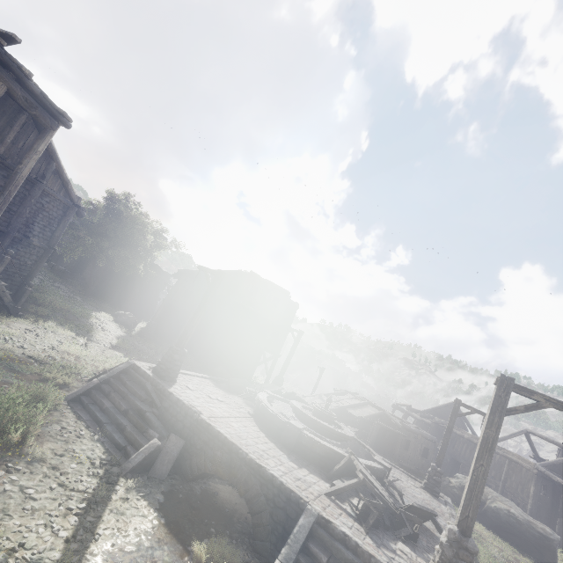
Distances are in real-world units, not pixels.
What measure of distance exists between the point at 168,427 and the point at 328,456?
5.49m

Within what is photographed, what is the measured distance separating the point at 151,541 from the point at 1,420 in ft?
13.8

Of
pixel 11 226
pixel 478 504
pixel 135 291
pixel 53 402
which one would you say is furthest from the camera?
pixel 135 291

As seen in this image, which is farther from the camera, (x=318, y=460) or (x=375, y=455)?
(x=375, y=455)

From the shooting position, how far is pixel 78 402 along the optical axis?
929 centimetres

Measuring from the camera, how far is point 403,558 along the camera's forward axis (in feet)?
21.4

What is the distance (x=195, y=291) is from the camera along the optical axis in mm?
28500

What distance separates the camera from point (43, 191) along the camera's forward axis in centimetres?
1528

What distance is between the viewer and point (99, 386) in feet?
32.0

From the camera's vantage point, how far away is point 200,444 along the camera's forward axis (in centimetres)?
831

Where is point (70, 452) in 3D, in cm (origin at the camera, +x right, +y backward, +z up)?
(-522, -697, -424)

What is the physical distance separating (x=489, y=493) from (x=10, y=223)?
34.4m

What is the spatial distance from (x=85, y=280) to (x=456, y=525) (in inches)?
1561

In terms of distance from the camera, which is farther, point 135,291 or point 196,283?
point 135,291

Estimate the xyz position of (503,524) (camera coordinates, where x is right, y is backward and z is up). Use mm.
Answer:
(14881, -18859, -16296)

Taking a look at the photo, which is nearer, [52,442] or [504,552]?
[52,442]

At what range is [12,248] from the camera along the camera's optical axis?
1491 cm

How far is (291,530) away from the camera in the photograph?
656 cm

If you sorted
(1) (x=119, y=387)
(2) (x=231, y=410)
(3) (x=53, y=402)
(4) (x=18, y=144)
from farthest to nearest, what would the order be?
(4) (x=18, y=144) > (2) (x=231, y=410) > (1) (x=119, y=387) > (3) (x=53, y=402)

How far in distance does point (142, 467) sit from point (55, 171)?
53.0 ft

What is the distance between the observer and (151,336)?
82.5 feet

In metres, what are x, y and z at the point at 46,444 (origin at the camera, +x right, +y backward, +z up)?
(-5.70, -6.82, -3.96)

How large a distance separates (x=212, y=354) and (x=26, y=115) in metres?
20.3
